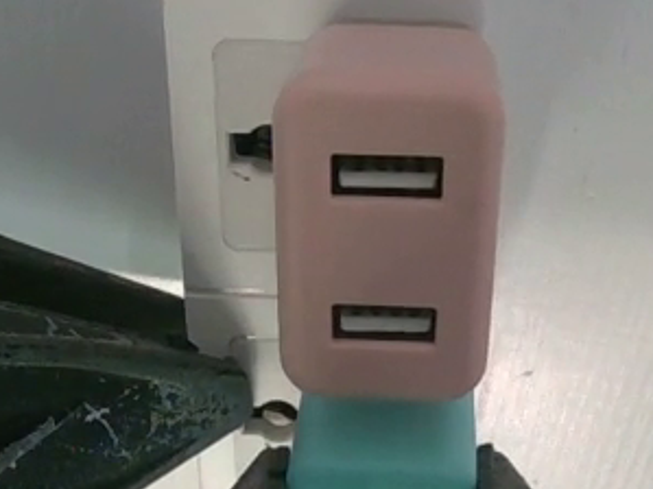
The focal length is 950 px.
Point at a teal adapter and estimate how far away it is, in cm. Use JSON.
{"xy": [383, 457], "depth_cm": 12.4}
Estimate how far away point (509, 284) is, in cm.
19.0
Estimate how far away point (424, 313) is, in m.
0.111
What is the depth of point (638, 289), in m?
0.190
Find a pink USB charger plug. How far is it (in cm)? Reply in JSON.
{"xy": [389, 105], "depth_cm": 9.9}
